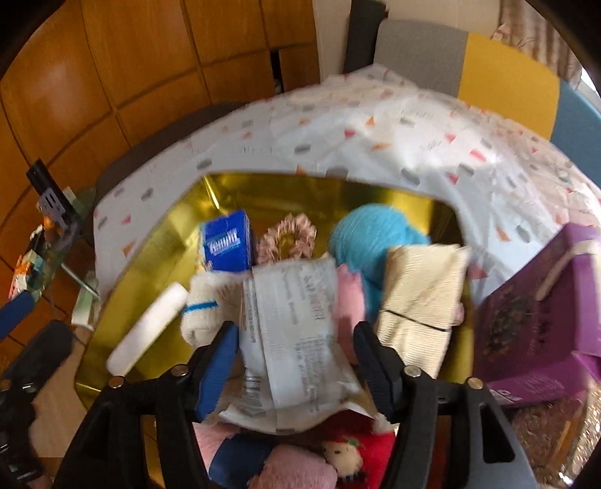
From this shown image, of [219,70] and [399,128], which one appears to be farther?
[219,70]

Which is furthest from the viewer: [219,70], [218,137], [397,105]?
[219,70]

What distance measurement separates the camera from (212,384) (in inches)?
2.99

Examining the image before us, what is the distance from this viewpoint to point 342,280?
0.14 meters

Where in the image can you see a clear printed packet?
(293, 331)

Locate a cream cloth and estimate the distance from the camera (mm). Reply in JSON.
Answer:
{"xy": [421, 301], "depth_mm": 105}

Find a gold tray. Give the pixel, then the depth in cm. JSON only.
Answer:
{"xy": [158, 241], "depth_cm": 20.8}

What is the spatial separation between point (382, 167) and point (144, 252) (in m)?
0.30

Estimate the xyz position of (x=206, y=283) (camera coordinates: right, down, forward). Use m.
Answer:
(-0.065, 0.015, 0.160)

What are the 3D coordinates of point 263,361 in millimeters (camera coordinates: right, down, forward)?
(-17, 52, 113)

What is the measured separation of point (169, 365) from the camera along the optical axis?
0.17m

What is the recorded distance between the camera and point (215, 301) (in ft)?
0.50

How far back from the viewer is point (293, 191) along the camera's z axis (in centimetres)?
23.8

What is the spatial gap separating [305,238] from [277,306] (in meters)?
0.09

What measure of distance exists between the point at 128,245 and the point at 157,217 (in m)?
0.06

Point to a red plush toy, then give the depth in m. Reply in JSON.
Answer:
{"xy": [361, 444], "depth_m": 0.098}

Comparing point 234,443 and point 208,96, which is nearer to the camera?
point 234,443

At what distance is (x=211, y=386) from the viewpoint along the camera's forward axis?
0.242 feet

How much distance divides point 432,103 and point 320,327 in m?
0.56

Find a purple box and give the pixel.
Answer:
(541,320)

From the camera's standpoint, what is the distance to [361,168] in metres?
0.28

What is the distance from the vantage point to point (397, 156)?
286 mm
